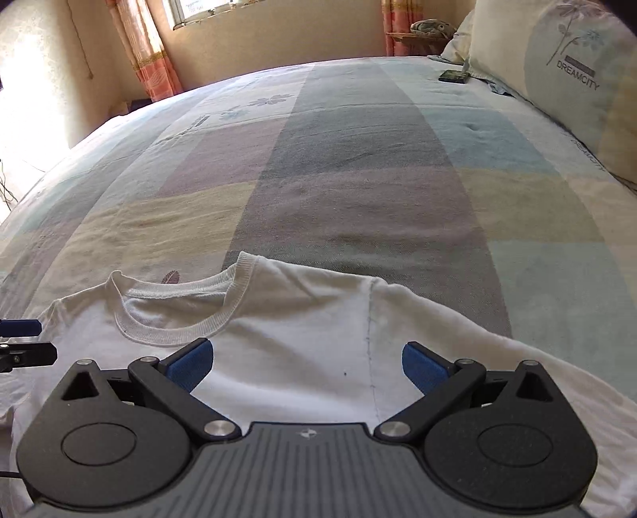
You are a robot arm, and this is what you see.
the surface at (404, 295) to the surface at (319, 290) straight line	2.5 inches
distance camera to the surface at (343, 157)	14.1 inches
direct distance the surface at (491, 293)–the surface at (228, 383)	8.1 inches
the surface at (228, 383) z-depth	7.4 inches
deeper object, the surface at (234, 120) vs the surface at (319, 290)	the surface at (234, 120)
